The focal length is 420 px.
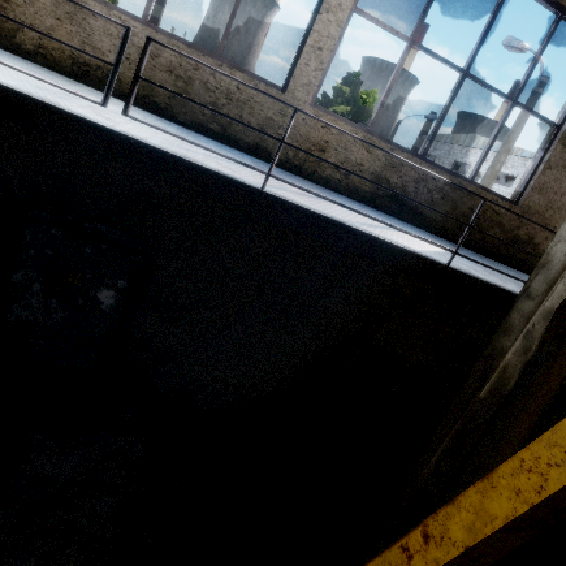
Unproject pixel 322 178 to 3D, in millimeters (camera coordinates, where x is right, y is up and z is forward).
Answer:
(554, 1483, 5728)

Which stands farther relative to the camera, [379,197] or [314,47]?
[379,197]

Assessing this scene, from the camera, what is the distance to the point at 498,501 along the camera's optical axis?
2862mm

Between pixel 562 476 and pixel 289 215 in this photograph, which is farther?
pixel 289 215

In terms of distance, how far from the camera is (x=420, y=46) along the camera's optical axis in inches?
207

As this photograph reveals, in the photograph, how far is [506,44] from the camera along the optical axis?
1176 cm

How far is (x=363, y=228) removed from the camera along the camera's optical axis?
3.61 meters

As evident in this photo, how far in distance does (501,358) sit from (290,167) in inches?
135

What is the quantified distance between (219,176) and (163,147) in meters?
0.46

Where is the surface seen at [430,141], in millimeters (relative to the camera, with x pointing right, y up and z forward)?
(2137, 2071, 5813)

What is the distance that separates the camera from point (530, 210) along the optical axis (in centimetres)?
646

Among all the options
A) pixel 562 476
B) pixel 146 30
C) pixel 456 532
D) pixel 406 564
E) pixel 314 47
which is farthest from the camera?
pixel 314 47

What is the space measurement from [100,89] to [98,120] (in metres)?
2.43

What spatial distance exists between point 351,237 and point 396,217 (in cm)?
287

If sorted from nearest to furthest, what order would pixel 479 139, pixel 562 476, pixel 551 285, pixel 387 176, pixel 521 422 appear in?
pixel 562 476, pixel 551 285, pixel 521 422, pixel 387 176, pixel 479 139

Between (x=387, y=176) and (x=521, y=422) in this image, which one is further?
(x=387, y=176)

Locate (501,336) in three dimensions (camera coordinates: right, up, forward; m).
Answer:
(2.03, -0.48, 3.89)

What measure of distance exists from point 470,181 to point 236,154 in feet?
12.0

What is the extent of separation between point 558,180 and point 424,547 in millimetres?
5767

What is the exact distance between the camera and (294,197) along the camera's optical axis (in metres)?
3.58

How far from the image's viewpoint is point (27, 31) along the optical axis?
4498 mm

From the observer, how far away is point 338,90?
20908 mm

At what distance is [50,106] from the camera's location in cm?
271
